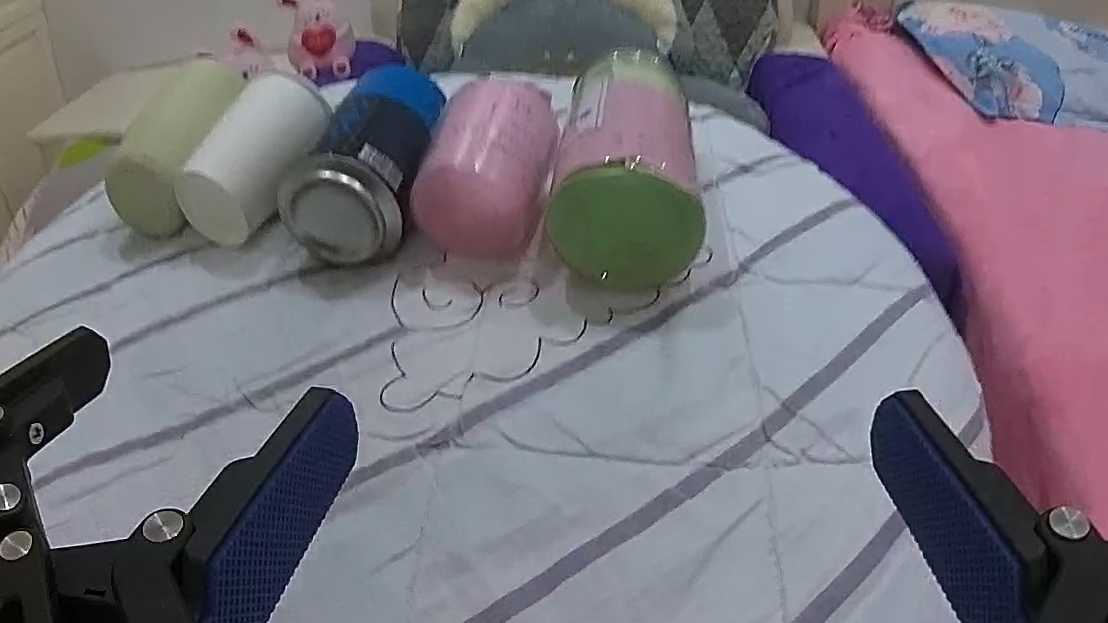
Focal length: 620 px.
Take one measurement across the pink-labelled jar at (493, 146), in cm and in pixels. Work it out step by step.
Actual size ≈ 8.8 cm
Edges: (458, 253), (516, 79)
Size in the image = √((516 - 458)² + (253 - 79)²) = 183 px
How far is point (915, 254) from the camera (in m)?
0.546
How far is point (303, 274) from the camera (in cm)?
26.9
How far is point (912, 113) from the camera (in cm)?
79.7
